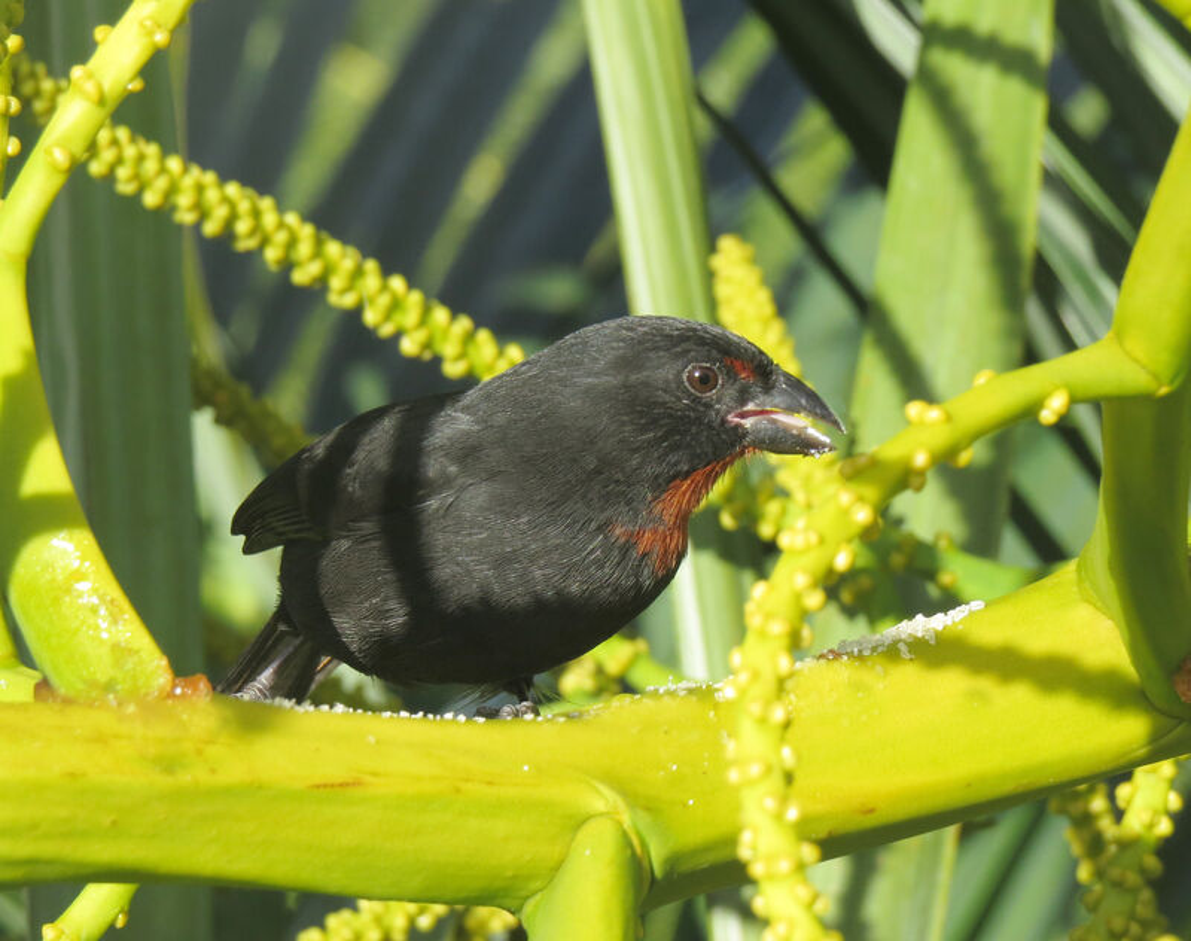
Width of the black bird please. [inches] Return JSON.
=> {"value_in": 1.8}
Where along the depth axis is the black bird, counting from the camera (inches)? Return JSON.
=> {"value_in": 14.4}
